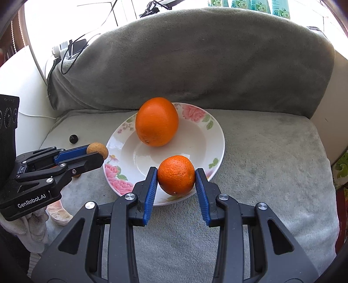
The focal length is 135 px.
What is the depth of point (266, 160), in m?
0.162
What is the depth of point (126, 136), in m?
0.225
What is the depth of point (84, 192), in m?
0.182
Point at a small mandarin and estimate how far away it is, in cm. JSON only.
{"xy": [176, 175], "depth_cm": 10.6}
